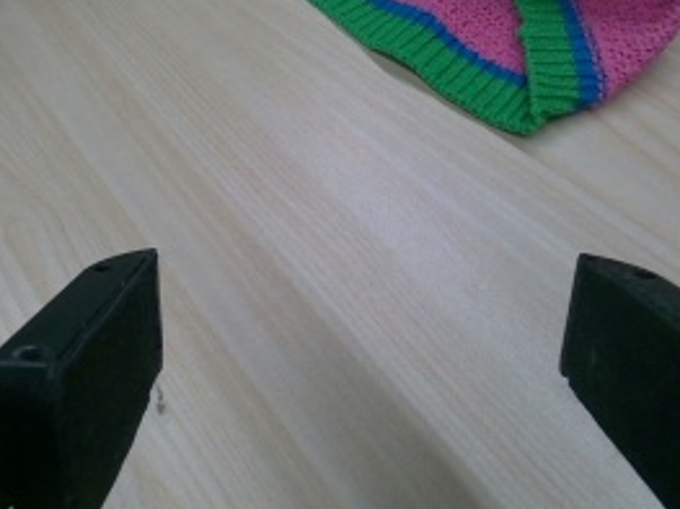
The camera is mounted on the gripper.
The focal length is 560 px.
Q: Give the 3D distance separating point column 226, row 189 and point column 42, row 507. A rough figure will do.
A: 14 centimeters.
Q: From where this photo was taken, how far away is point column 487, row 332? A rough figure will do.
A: 16 centimeters.
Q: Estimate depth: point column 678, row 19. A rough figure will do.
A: 19 centimeters.
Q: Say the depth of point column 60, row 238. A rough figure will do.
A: 19 centimeters.
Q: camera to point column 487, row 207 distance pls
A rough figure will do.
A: 18 centimeters.
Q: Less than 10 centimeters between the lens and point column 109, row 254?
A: No.
